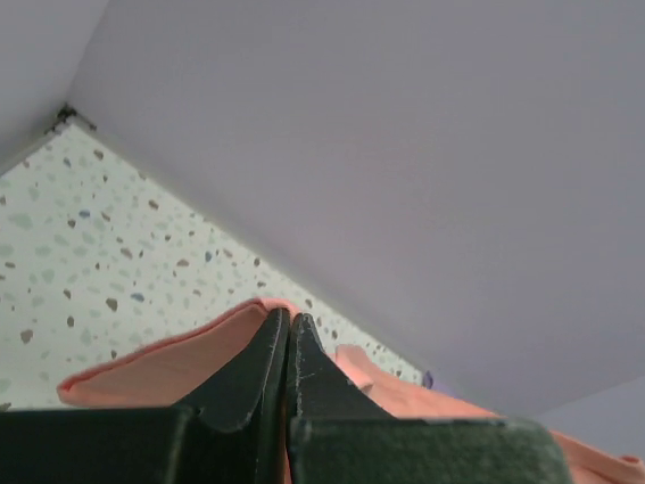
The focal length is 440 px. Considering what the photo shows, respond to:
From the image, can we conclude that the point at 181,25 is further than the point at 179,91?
No

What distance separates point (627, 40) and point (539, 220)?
0.910 ft

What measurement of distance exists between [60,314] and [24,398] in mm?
106

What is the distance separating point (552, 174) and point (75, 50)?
2.371 feet

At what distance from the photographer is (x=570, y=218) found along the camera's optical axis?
0.717 metres

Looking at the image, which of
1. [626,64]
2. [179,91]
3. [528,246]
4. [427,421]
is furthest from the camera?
[528,246]

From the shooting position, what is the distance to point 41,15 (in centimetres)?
48.0

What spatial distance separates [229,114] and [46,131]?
28.4cm

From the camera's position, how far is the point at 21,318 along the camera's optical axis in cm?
50.0

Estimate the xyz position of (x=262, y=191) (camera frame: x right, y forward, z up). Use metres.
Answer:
(-0.105, 0.769, 0.086)

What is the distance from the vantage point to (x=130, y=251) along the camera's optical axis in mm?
650

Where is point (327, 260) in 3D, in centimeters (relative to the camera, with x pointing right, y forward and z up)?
(0.8, 84.5, -3.5)

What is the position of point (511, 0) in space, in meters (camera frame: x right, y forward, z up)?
(0.231, 0.545, 0.295)

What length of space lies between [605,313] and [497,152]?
1.366 feet

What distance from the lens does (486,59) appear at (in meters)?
0.590

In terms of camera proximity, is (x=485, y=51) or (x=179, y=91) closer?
(x=485, y=51)

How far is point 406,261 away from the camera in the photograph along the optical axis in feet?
2.694

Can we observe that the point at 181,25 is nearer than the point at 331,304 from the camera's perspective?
Yes

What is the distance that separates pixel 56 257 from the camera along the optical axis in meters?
0.568

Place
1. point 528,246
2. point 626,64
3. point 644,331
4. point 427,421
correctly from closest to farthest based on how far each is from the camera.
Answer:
point 427,421, point 626,64, point 528,246, point 644,331

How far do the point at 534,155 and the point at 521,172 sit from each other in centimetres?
3.1

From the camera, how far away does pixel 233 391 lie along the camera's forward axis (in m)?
0.082

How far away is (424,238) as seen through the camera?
783 mm
